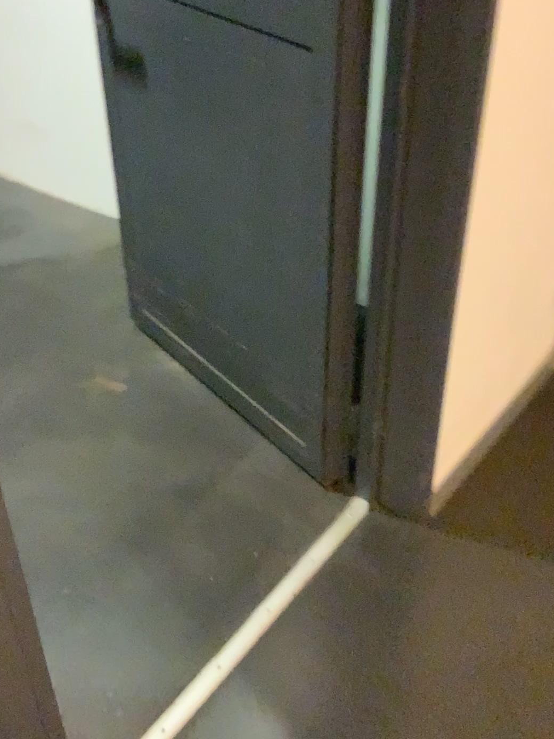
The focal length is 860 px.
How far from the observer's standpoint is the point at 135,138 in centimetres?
201

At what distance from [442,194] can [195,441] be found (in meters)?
0.93

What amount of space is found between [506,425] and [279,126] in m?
0.97

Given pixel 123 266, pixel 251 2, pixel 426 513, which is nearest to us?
pixel 251 2

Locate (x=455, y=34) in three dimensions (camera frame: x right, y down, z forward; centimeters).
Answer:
(26, -49, 125)

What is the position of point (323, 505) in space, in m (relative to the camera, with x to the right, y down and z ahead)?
(0.10, 0.29, 1.88)

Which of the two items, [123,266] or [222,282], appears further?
[123,266]

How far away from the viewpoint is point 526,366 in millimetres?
2132

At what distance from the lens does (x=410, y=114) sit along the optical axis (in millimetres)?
1357

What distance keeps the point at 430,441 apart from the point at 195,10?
38.0 inches

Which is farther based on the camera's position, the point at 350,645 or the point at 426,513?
the point at 426,513

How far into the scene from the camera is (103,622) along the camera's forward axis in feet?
5.43

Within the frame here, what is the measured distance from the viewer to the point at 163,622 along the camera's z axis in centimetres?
166

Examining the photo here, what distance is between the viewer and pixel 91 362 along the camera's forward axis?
2.32 meters

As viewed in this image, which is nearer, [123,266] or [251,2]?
[251,2]

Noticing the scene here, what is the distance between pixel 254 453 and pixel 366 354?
1.52ft

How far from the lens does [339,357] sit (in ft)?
5.59

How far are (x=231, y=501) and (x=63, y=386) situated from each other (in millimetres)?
620

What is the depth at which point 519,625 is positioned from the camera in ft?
5.44

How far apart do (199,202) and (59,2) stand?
4.01 ft

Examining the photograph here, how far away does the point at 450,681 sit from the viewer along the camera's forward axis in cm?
156

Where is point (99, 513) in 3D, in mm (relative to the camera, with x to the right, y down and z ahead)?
(-388, 314, 1875)

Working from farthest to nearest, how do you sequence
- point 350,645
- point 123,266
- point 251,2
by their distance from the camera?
1. point 123,266
2. point 350,645
3. point 251,2
